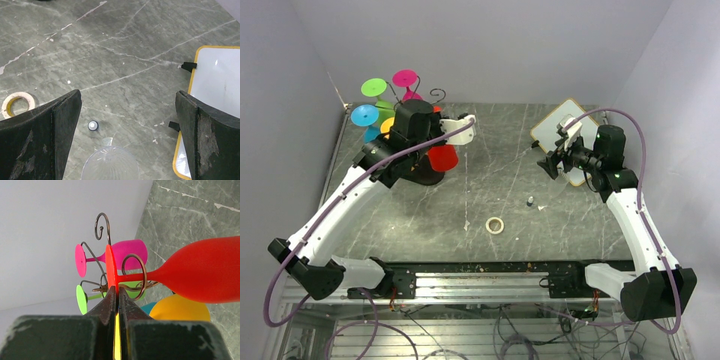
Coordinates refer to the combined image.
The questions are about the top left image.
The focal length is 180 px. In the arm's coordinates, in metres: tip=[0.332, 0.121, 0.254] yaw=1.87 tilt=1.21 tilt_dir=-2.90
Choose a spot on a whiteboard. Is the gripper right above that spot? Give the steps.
Whiteboard: pixel (231, 87)
Going straight down, the gripper lands at: (115, 116)
Gap right in the image ≈ 0.236 m
Gap up in the image ≈ 0.056 m
Image right, in the arm's axes = (cos(yaw), sin(yaw)) = (cos(1.87), sin(1.87)) = (-0.295, 0.956)
Image up, in the arm's axes = (-sin(yaw), cos(yaw)) = (-0.956, -0.295)
Move = gap right * image right + gap up * image up = 0.236 * (-0.295, 0.956) + 0.056 * (-0.956, -0.295) = (-0.123, 0.209) m
Target = tip + move = (0.332, 0.121) + (-0.123, 0.209) = (0.209, 0.330) m
Length of the move = sqrt((-0.123)^2 + 0.209^2) = 0.243 m
Lined up (within 0.02 m)? 0.243 >= 0.02, so no
